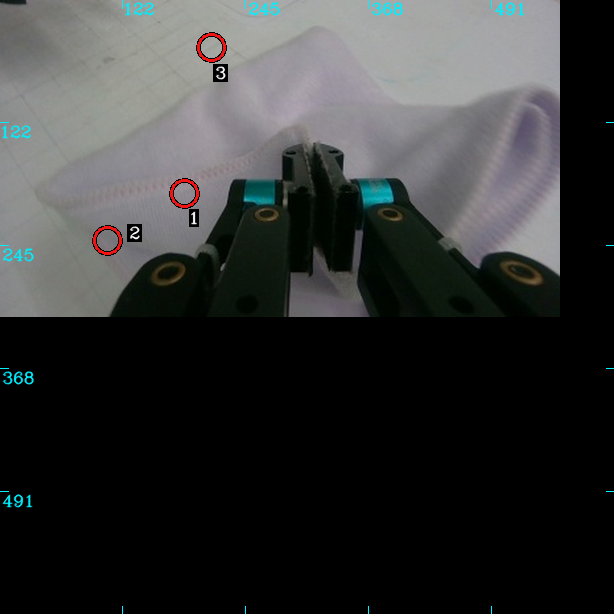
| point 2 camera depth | 16 cm |
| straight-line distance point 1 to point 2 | 5 cm |
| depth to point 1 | 17 cm |
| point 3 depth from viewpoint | 23 cm |
